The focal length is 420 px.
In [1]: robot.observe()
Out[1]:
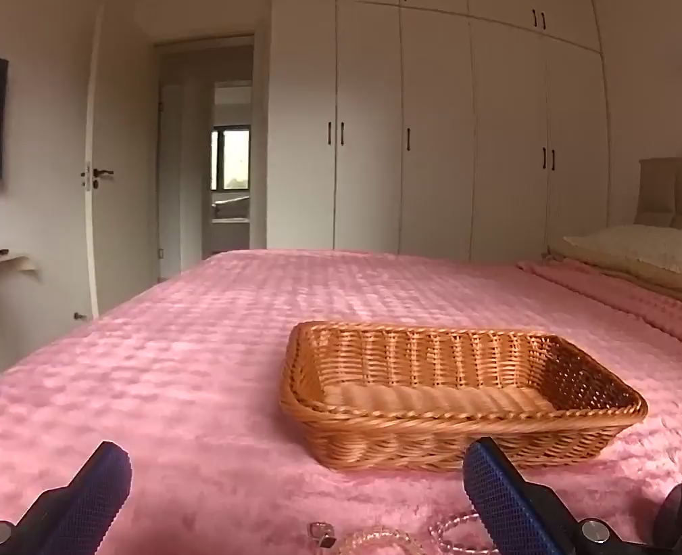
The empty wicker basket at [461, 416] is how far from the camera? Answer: Close to 23.7 cm.
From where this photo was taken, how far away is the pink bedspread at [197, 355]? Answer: 45.4 cm or so.
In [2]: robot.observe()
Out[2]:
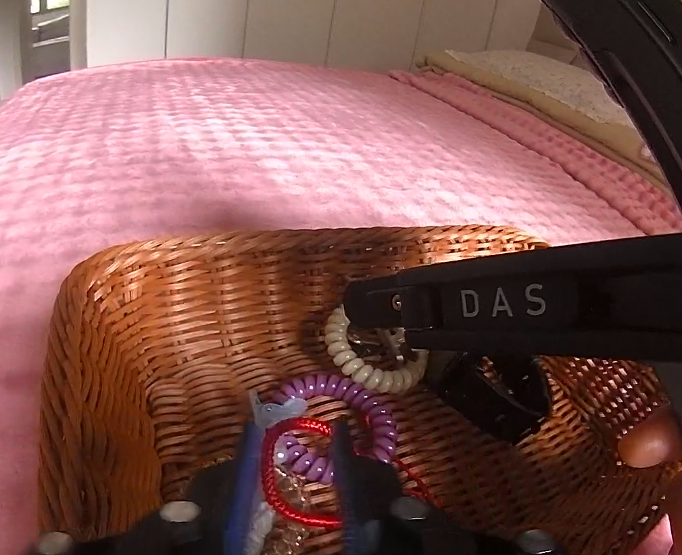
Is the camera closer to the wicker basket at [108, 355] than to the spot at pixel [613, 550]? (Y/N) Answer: N.
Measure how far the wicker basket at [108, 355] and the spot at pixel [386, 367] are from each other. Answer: 12.1 cm or so.
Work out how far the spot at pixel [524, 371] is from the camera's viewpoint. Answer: It's about 19.8 cm away.
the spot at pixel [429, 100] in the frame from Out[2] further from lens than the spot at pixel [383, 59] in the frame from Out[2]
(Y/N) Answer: N.
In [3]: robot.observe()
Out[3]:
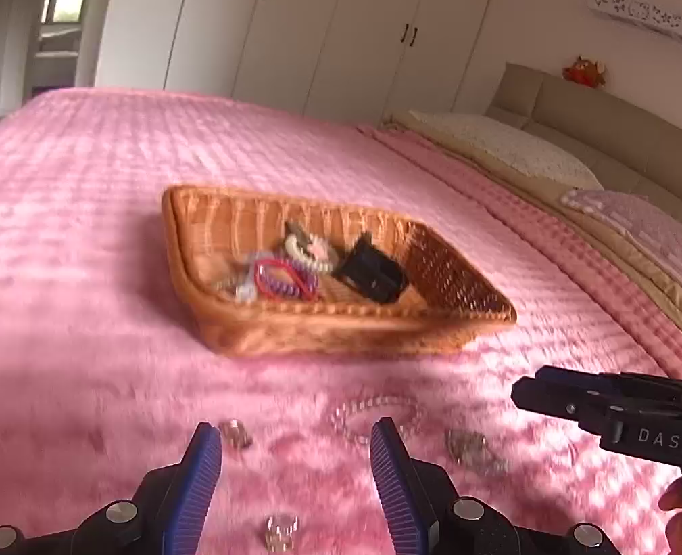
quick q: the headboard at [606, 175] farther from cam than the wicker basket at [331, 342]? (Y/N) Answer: Y.
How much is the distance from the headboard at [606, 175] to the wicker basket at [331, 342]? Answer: I'd say 160.4 cm.
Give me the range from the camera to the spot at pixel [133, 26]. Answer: 153.6 cm or so.
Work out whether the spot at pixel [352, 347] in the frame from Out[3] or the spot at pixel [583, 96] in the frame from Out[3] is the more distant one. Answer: the spot at pixel [583, 96] in the frame from Out[3]
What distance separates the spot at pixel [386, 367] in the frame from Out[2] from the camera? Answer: Roughly 18.8 cm from the viewpoint.
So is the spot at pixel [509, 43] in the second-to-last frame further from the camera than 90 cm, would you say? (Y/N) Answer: Y.
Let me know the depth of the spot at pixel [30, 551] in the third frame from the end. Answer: Roughly 4.5 cm from the viewpoint.
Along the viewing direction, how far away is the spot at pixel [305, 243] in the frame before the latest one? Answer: Maybe 20.3 cm.
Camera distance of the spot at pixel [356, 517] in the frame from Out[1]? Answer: 21.8 cm, roughly.
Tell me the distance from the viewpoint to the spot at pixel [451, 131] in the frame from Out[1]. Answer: Estimated at 214.3 cm.
